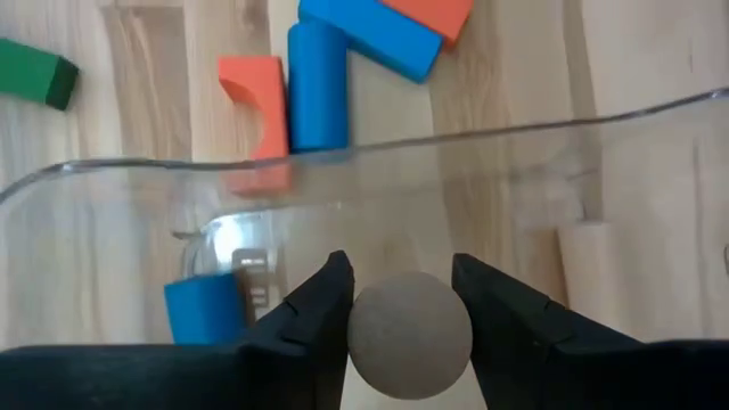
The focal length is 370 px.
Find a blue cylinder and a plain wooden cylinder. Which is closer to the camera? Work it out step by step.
Blue cylinder: pixel (317, 84), depth ≈ 17.2 cm
Plain wooden cylinder: pixel (409, 334), depth ≈ 8.6 cm
Comparison: 8.6 < 17.2
Closer to the camera: plain wooden cylinder
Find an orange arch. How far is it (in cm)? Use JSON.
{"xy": [256, 97], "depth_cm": 16.6}
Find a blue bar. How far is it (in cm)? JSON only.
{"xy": [370, 33], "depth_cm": 19.1}
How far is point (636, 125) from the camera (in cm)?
22.9
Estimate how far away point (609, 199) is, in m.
0.22
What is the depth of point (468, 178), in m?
0.21
